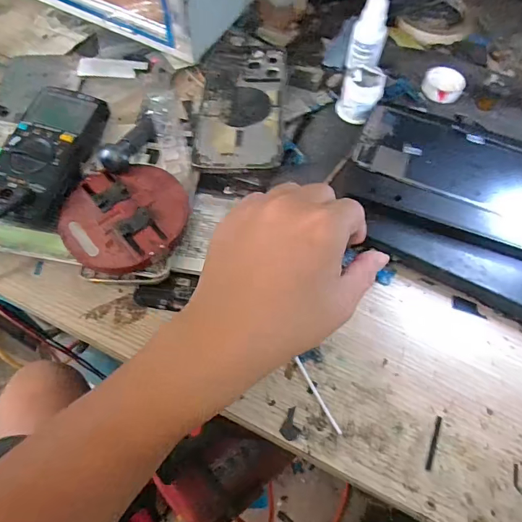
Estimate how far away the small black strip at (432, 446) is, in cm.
28.3
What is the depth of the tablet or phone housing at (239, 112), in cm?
39.4
